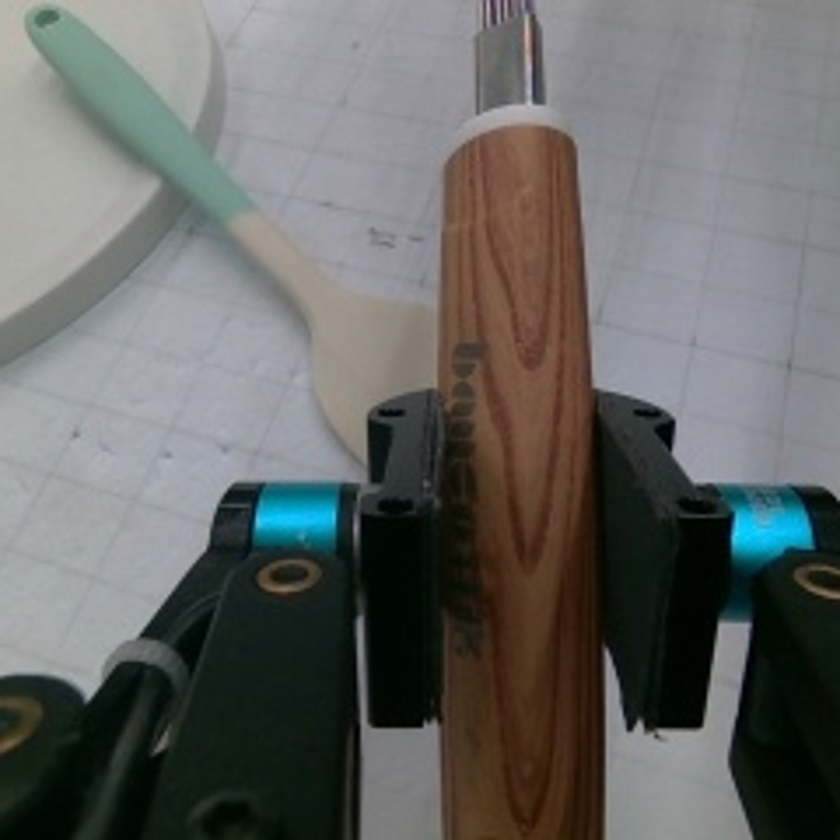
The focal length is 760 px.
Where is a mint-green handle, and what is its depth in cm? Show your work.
Location: (110, 85)
Endpoints: (117, 134), (156, 95)
Size in pixels = √((156 − 117)² + (134 − 95)²) = 55 px
True size ≈ 1.6 cm
Depth = focal length × true size / size in pixels = 760 × 1.6 / 55 = 22.1 cm
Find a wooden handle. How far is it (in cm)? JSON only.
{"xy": [519, 708], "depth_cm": 7.3}
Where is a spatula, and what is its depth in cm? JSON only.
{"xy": [372, 330], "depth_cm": 18.8}
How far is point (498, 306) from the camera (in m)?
0.085
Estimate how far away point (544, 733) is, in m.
0.073
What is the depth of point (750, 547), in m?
0.071
